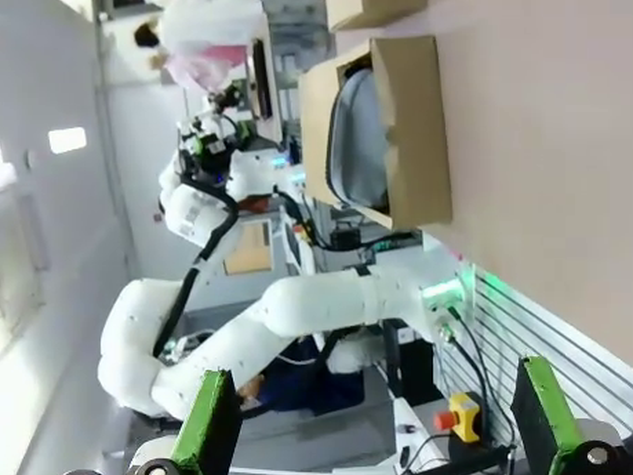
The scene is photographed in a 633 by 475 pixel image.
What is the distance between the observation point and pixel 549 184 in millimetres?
421

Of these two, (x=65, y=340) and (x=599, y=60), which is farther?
(x=65, y=340)

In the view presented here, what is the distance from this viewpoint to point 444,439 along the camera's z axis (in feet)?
3.254

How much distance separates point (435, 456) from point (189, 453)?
0.996 metres

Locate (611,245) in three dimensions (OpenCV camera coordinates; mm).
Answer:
(232, 5, 349)

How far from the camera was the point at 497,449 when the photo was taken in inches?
25.52

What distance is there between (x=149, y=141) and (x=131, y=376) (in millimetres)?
4590

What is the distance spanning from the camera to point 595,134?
345 mm

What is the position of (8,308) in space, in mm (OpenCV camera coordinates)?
(-1726, 385, 2433)

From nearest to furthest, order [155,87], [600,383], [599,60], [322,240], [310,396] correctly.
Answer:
[599,60] → [600,383] → [322,240] → [310,396] → [155,87]

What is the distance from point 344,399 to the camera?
304.3 cm

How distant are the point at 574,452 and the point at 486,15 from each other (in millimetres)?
477

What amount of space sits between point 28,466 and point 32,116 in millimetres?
2276

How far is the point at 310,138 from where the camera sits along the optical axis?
0.928 metres

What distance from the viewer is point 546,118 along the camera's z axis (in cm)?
40.4

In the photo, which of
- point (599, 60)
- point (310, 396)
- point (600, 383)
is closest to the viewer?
point (599, 60)

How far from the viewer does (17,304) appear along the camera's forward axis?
253.3cm

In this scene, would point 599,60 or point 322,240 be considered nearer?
point 599,60

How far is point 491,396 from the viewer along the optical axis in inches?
35.25

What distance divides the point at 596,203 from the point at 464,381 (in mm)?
736

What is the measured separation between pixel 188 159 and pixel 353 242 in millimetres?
1644

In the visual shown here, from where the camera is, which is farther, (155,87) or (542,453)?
(155,87)

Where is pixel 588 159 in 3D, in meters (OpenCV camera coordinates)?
(0.218, -0.064, 0.361)
